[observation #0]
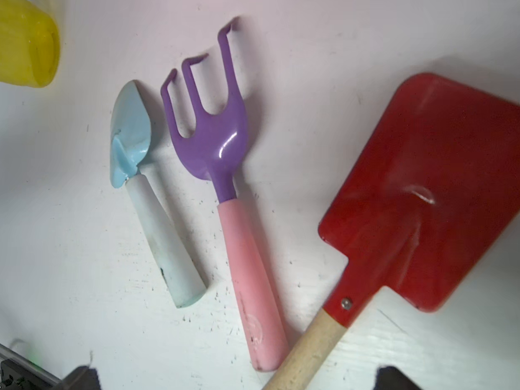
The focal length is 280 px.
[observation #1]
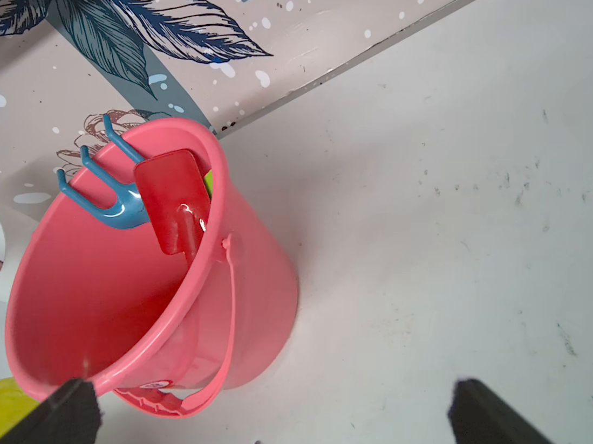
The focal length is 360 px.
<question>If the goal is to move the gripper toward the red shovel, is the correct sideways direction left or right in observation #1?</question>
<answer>left</answer>
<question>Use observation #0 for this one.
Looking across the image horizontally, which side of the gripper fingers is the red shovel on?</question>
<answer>right</answer>
